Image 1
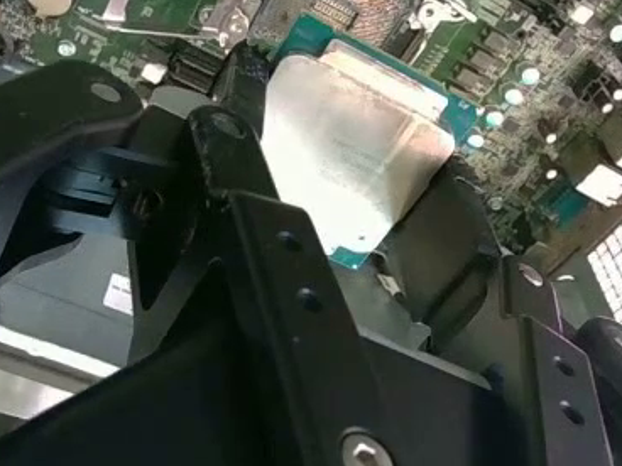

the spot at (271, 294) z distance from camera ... 3 in
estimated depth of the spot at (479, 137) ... 13 in
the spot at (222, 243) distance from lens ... 3 in
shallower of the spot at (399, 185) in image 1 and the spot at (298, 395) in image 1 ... The spot at (298, 395) in image 1
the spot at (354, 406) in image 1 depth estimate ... 3 in
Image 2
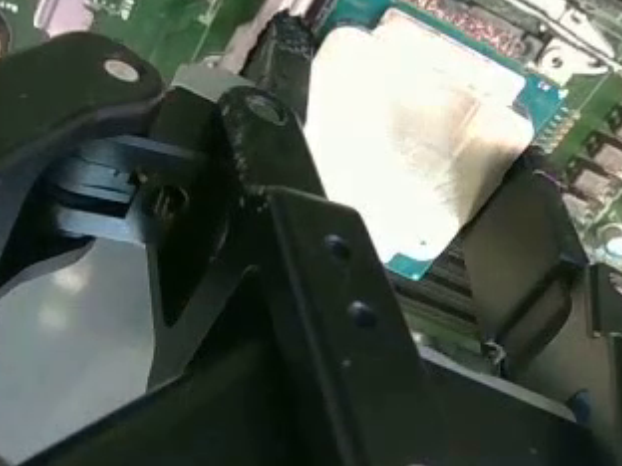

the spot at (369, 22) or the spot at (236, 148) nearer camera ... The spot at (236, 148)
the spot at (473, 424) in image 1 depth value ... 3 in
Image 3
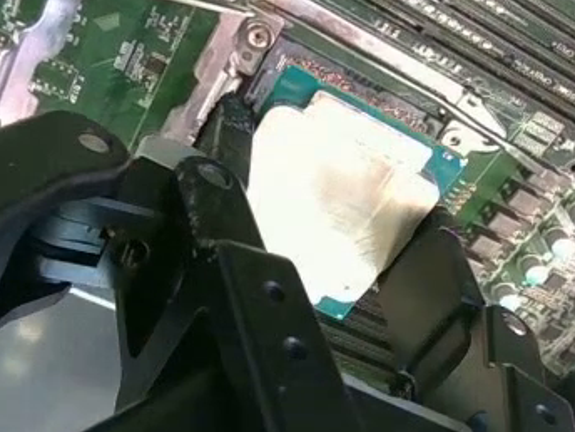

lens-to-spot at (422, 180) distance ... 6 in
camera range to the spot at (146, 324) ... 4 in
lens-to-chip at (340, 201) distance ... 6 in
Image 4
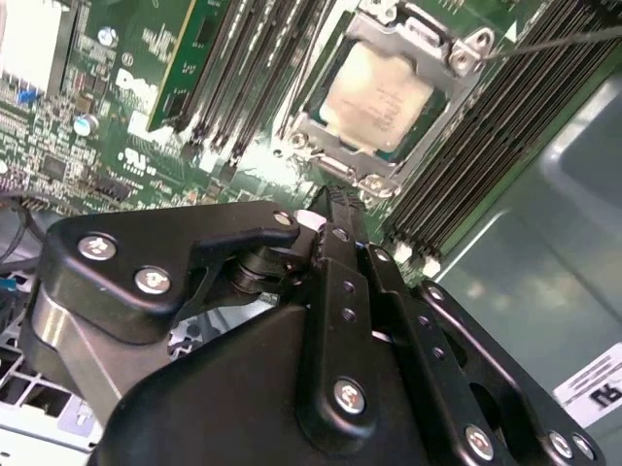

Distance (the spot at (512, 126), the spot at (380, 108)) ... 3 in
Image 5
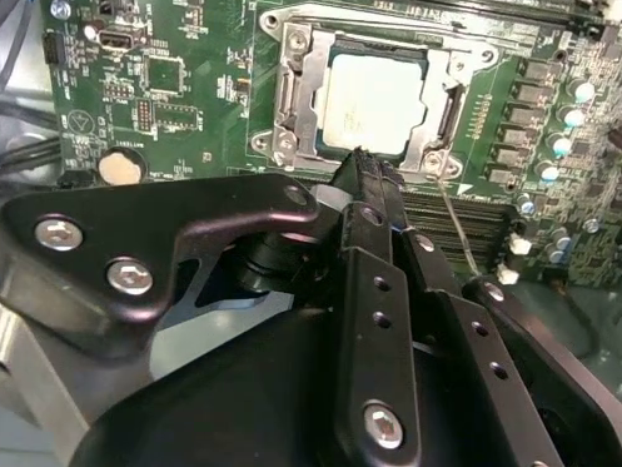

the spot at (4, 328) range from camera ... 3 in
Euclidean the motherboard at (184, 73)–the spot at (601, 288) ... 10 in
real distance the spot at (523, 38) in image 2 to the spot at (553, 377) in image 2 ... 5 in
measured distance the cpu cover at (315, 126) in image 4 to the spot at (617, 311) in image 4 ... 6 in
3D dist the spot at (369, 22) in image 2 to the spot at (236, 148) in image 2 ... 2 in
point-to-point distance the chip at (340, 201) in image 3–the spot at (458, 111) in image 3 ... 3 in
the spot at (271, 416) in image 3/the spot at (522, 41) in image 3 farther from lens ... The spot at (522, 41) in image 3
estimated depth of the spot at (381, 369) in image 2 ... 3 in
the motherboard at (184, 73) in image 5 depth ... 9 in
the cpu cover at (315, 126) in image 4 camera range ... 7 in
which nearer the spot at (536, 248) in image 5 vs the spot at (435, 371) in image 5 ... The spot at (435, 371) in image 5
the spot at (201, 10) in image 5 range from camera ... 8 in
